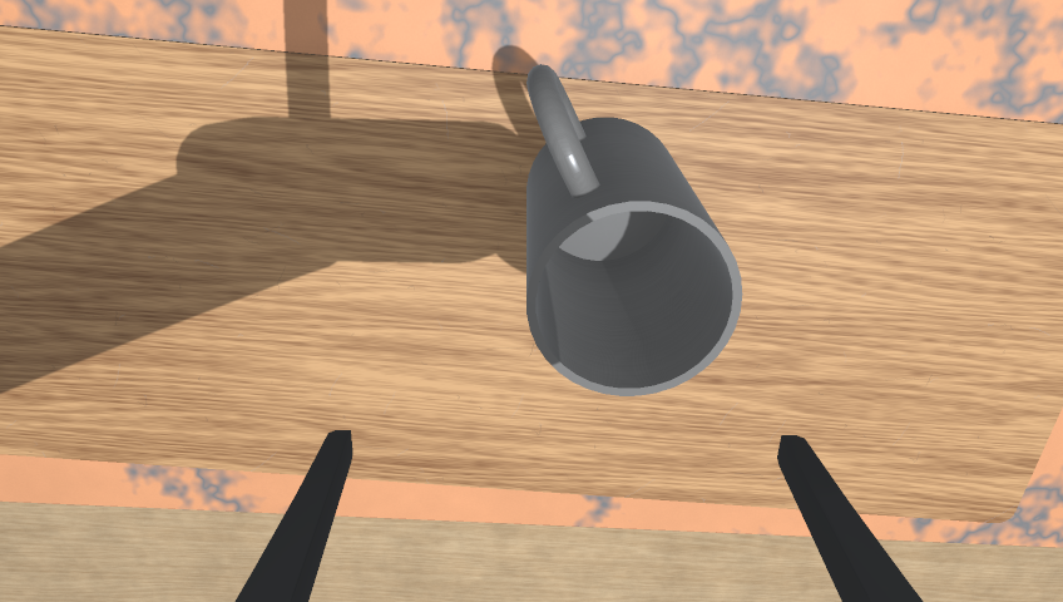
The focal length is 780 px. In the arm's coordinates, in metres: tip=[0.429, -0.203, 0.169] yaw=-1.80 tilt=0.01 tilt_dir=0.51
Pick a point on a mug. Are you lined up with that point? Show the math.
Mug: at (624, 267)
Spot straight below the gripper: (551, 246)
Offset right in the image ≈ 0.037 m
Offset up in the image ≈ -0.048 m
Image right, in the arm's axes = (cos(yaw), sin(yaw)) = (cos(-1.80), sin(-1.80)) = (-0.227, -0.974)
Image up, in the arm's axes = (-sin(yaw), cos(yaw)) = (0.974, -0.227)
Move = offset right * image right + offset up * image up = 0.037 * (-0.227, -0.974) + (-0.048) * (0.974, -0.227) = (-0.055, -0.025) m
Goal = tip + move = (0.429, -0.203) + (-0.055, -0.025) = (0.374, -0.228) m
Length of the move = sqrt((-0.055)^2 + (-0.025)^2) = 0.060 m
Lined up (within 0.02 m)? 0.060 >= 0.02, so no
